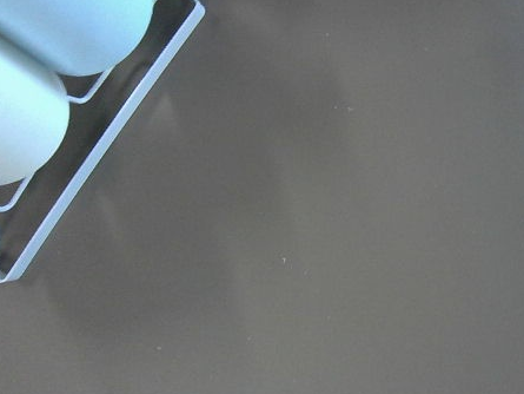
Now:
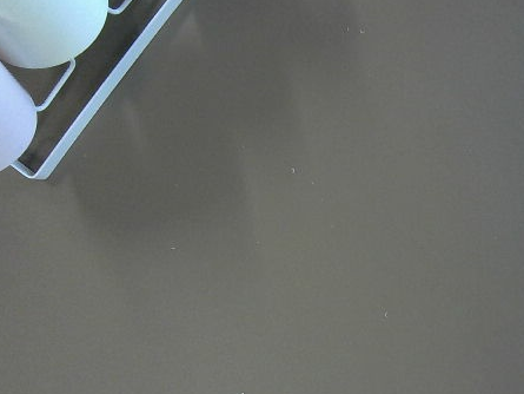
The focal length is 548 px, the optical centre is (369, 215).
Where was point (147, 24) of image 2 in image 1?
[119, 110]
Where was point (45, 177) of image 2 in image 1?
[16, 278]
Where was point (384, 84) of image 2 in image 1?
[376, 164]
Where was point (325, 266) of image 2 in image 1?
[321, 361]
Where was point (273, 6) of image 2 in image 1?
[254, 85]
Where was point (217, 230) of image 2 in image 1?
[203, 328]
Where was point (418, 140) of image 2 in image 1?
[415, 223]
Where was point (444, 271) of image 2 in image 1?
[448, 362]
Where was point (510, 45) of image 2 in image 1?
[509, 116]
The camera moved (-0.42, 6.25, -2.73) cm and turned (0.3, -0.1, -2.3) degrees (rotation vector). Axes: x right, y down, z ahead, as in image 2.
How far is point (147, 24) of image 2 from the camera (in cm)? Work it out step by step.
Match in image 1: (119, 110)
Lens distortion: small
Without the rotation = (119, 110) rotated by (-0.3, 0.1, 2.3) degrees = (125, 103)
Disparity in y = 103 - 24 = 79 px
Pixels from centre = 103 - 215 = -112 px
Depth = (focal length * move down - pixels from centre * move ahead) / disparity = (548 * 6.25 - (-112) * (-2.73)) / 79 = (3425 - 305.76) / 79 = 3119.24 / 79 = 39.5 cm
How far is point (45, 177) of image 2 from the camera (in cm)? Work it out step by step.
Match in image 1: (16, 278)
Lens distortion: small
Without the rotation = (16, 278) rotated by (-0.3, 0.1, 2.3) degrees = (15, 267)
Disparity in y = 267 - 177 = 90 px
Pixels from centre = 267 - 215 = 52 px
Depth = (focal length * move down - pixels from centre * move ahead) / disparity = (548 * 6.25 - 52 * (-2.73)) / 90 = (3425 - (-141.96)) / 90 = 3566.96 / 90 = 39.6 cm
